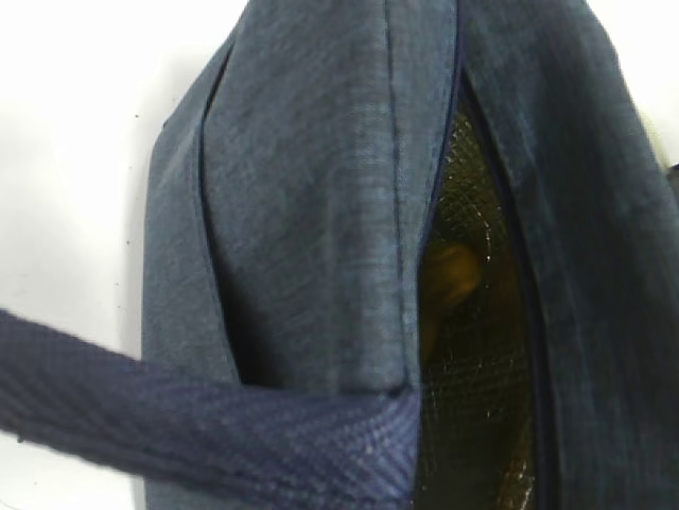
Operator: What's the camera depth reading for the spot at pixel (80, 311), in cm?
Robot: Approximately 28.4 cm.
Operator: Would the spot at pixel (74, 193) be more than 19 cm from the camera in this shot? (Y/N)
Robot: Y.
Operator: Checking: how far is the spot at pixel (17, 39) from the spot at pixel (74, 193), in cm?
Robot: Approximately 9.6 cm.
Operator: Find the depth of the spot at pixel (13, 189). (in cm)
Robot: Approximately 28.6 cm.
Operator: How far from the spot at pixel (13, 189) is the spot at pixel (139, 83), in cm?
Robot: Approximately 9.2 cm.
Operator: In three-dimensional space, how far apart are the spot at pixel (80, 311) and the spot at pixel (150, 98), in cm?
Robot: Approximately 13.1 cm.
